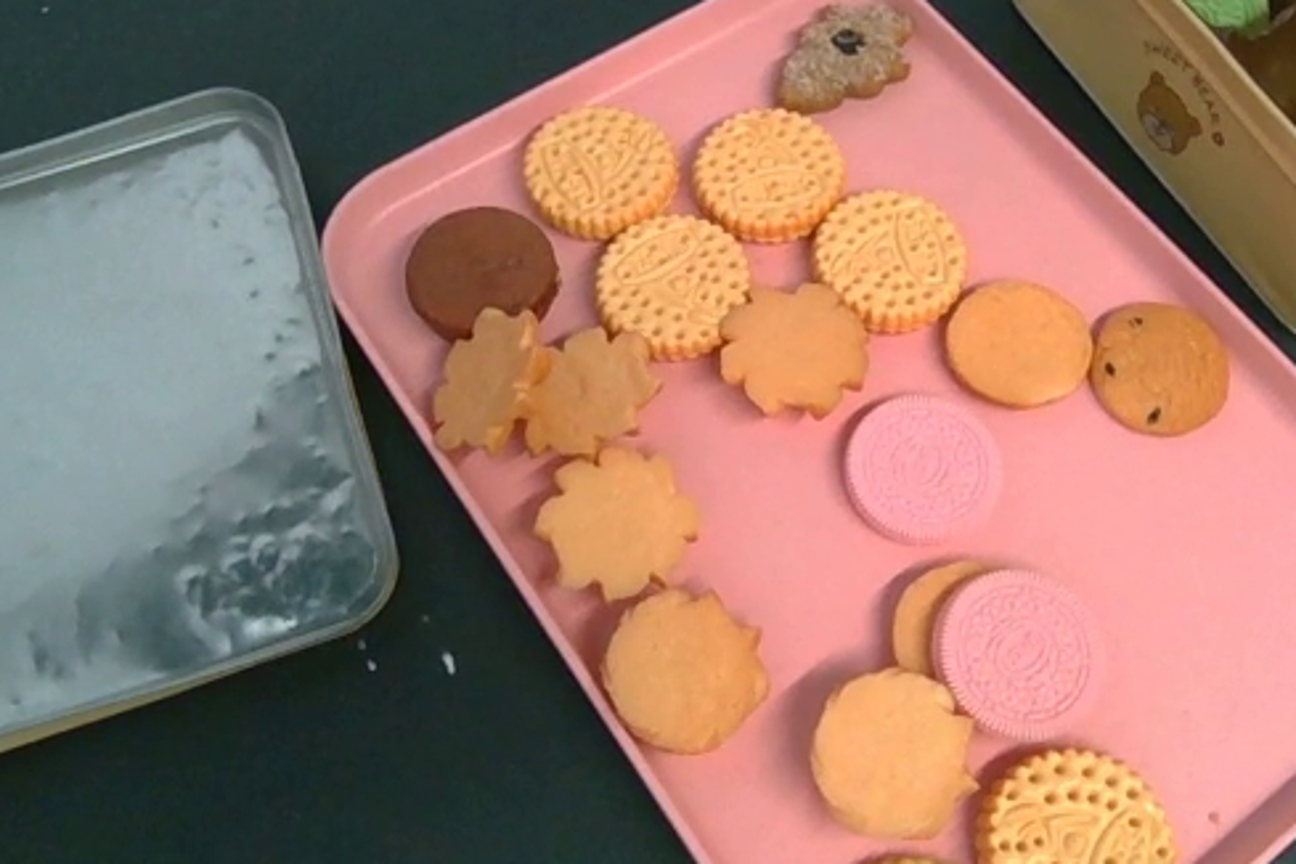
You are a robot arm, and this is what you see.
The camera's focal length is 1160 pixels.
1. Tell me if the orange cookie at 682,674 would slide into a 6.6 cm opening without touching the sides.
Yes.
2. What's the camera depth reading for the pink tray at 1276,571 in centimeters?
Maybe 31.9 cm.
